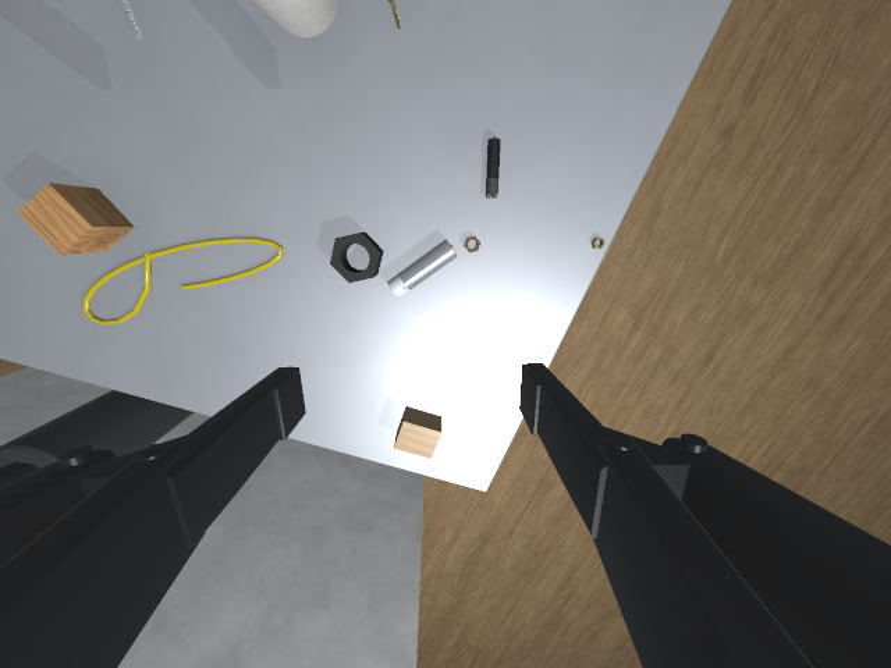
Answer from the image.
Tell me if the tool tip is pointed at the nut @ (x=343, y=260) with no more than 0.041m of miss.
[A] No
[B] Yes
A

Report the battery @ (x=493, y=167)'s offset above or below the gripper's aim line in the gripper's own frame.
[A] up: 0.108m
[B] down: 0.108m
A

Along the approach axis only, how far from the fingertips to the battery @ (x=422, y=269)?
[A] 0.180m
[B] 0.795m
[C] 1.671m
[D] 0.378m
A

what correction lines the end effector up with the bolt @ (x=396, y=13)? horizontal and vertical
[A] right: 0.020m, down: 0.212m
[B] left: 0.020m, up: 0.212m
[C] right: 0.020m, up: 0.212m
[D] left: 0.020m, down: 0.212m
B

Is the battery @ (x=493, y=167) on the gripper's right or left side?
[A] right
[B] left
A

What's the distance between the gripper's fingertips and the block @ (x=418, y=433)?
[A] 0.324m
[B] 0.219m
B

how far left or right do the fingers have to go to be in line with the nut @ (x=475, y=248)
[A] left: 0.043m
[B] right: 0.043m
B

